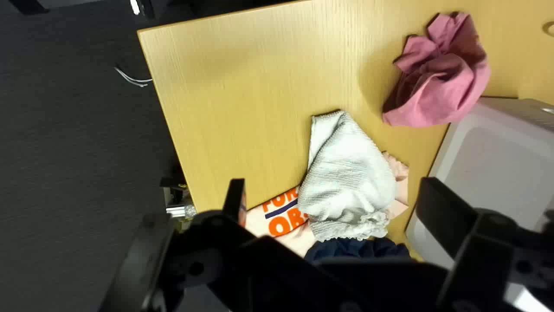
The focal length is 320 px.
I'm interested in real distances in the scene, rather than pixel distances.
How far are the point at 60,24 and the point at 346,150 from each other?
1.043 metres

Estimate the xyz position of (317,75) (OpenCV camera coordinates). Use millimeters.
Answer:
(69, -141, 546)

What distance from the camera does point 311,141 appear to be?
0.593 m

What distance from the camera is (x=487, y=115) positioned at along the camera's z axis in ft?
2.091

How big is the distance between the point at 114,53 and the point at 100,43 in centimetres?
5.0

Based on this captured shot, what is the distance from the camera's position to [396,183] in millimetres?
696

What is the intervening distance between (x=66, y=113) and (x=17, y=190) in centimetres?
39.2

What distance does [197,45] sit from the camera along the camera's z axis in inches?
18.78

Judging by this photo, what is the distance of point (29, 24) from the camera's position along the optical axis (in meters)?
1.022

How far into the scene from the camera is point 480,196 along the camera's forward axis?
65.5 cm

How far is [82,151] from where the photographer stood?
1.257 metres

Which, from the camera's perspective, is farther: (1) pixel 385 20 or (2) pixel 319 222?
(2) pixel 319 222

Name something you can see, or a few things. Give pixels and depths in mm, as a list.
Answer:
- towel (288, 218): 664 mm

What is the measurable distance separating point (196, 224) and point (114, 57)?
1219mm

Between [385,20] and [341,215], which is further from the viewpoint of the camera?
[341,215]

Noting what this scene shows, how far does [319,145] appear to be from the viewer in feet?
1.968

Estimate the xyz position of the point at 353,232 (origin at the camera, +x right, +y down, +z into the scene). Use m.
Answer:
(0.153, 0.151, 0.640)

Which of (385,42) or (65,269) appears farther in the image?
(65,269)
